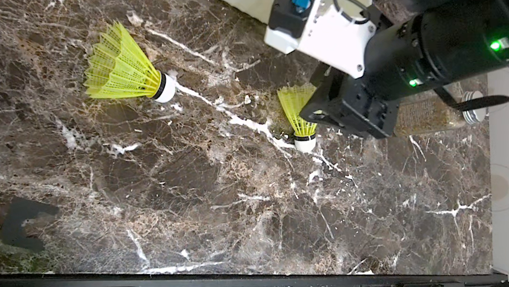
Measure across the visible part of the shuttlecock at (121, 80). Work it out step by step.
Actual size ~ 5.1 cm
Edges: (103, 98), (146, 56)
Size in the image = sqrt((146 - 103)**2 + (98 - 56)**2) = 60 px
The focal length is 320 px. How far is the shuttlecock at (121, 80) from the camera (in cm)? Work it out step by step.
Depth = focal length * actual size / size in the image = 320 * 5.1 / 60 = 27.2 cm
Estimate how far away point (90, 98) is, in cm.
29.5
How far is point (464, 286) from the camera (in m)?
0.563
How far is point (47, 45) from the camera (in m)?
0.280
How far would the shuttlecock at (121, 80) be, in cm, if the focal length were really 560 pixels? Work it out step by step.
Depth = focal length * actual size / size in the image = 560 * 5.1 / 60 = 47.6 cm
